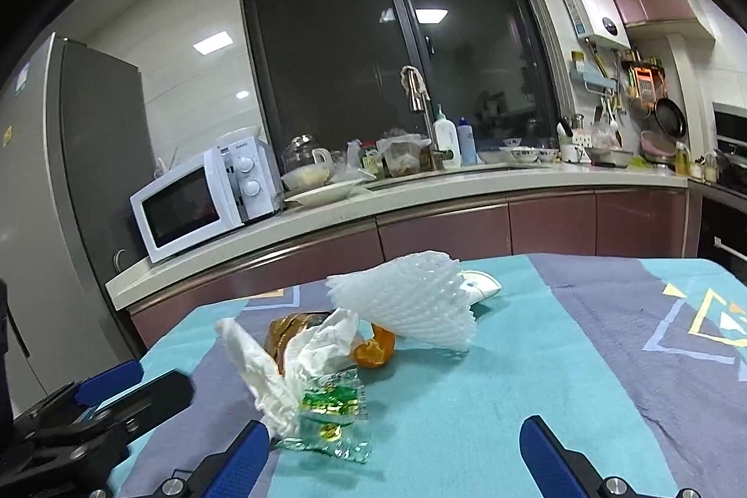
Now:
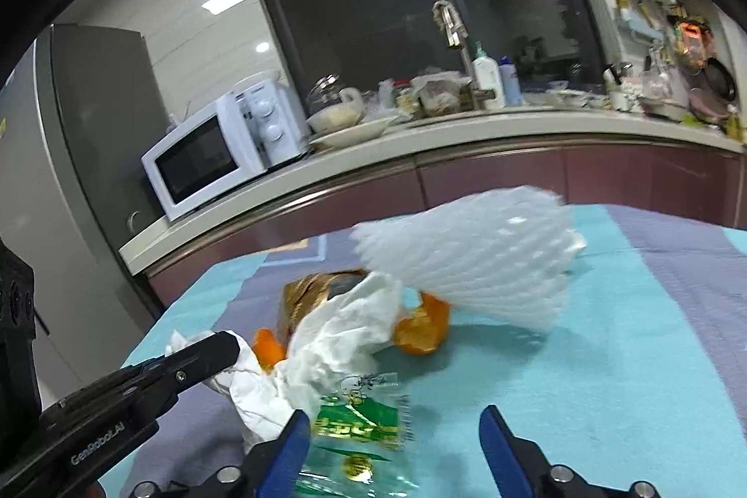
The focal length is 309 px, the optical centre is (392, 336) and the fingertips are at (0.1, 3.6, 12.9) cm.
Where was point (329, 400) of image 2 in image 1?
[310, 391]
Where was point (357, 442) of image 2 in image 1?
[330, 415]
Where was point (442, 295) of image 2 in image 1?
[386, 325]
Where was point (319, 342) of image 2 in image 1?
[302, 356]
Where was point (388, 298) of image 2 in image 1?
[349, 325]
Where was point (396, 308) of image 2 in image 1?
[354, 332]
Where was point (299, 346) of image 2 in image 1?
[288, 360]
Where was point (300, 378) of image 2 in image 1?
[290, 381]
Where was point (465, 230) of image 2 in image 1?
[394, 281]
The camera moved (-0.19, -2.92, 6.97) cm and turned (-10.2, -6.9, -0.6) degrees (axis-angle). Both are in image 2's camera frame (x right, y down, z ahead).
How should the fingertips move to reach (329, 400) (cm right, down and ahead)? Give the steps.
In image 1: (310, 391)
Lens distortion: small
With the camera's turn undone = (310, 391) rotated by (10.2, 6.9, 0.6) degrees = (350, 334)
Parallax in y = 334 - 400 = -66 px
Pixels from centre = 334 - 336 = -2 px
Depth = (focal length · move down - pixels from centre · move ahead) / parallax = (309 · (-2.92) - (-2) · 6.97) / (-66) = (-902.28 - (-13.94)) / (-66) = -888.34 / (-66) = 13.5 cm
Right of the camera = (x - centre x) · depth / focal length = (329 - 392) · 13.5 / 309 = -2.8 cm
Down from the camera = (y - centre y) · depth / focal length = (400 - 336) · 13.5 / 309 = 2.8 cm
From the fingertips = (right, down, depth) - fingertips = (-2.8, 2.8, 13.5) - (0.1, 3.6, 12.9) = (-2.9, -0.8, 0.6) cm
Between the fingers? maybe
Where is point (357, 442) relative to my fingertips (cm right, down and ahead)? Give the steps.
In image 1: (330, 415)
Lens distortion: small
With the camera's turn undone = (330, 415) rotated by (10.2, 6.9, 0.6) degrees = (369, 357)
Parallax in y = 357 - 442 = -85 px
Pixels from centre = 357 - 336 = 21 px
Depth = (focal length · move down - pixels from centre · move ahead) / parallax = (309 · (-2.92) - 21 · 6.97) / (-85) = (-902.28 - 146.37) / (-85) = -1048.65 / (-85) = 12.3 cm
Right of the camera ≈ -1.5 cm
Down from the camera ≈ 4.5 cm
From the fingertips = (right, down, depth) - fingertips = (-1.5, 4.5, 12.3) - (0.1, 3.6, 12.9) = (-1.6, 0.9, -0.6) cm
Between the fingers? yes
